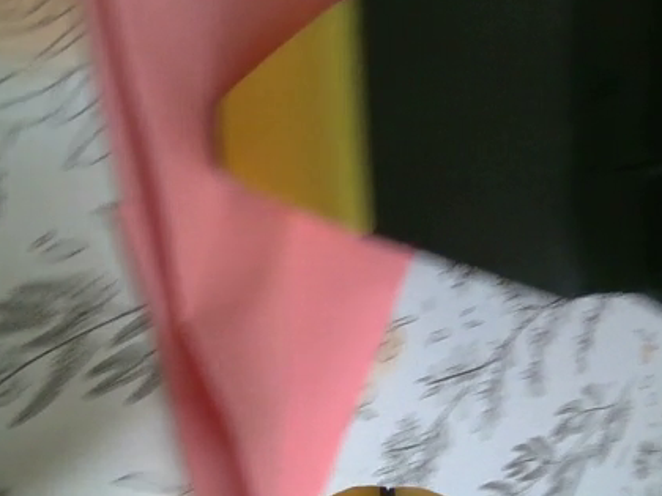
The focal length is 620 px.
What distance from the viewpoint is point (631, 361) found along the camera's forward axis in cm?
23.7

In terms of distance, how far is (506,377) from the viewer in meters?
0.184

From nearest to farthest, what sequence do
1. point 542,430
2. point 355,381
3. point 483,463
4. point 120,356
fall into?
point 120,356, point 355,381, point 483,463, point 542,430

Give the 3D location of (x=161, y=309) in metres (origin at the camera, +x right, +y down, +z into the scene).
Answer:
(-0.031, 0.012, 0.116)

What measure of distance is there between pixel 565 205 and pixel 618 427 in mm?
180

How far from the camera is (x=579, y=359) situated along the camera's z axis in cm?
21.1

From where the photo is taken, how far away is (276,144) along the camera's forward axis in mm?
106

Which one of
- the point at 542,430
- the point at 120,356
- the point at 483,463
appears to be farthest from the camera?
the point at 542,430

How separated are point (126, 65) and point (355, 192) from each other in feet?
0.163

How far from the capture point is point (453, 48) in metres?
0.089

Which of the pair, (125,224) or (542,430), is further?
(542,430)

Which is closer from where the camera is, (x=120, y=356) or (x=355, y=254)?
(x=120, y=356)

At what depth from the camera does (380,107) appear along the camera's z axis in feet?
0.302

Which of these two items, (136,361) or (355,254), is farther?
(355,254)

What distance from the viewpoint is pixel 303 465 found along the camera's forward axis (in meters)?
0.135

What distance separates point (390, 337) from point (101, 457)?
0.072 meters

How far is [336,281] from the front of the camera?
0.142 meters

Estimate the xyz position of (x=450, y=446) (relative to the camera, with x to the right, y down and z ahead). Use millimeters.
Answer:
(33, 56, 167)

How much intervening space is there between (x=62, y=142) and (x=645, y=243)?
96 millimetres

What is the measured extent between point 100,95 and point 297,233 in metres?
0.047

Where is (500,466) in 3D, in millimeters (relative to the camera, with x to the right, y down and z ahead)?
(52, 67, 181)

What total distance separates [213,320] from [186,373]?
0.45 inches

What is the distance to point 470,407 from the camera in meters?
0.173
